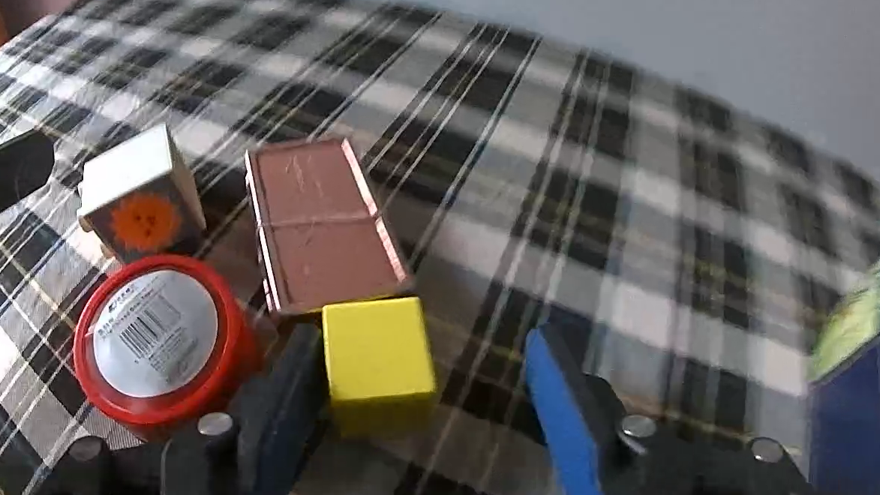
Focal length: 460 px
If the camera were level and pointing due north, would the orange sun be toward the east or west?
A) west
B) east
A
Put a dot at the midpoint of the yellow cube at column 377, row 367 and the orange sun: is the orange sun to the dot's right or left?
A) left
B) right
A
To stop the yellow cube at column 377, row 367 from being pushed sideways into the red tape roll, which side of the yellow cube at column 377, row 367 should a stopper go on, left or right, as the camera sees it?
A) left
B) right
A
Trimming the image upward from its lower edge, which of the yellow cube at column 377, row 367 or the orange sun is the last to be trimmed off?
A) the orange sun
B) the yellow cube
A
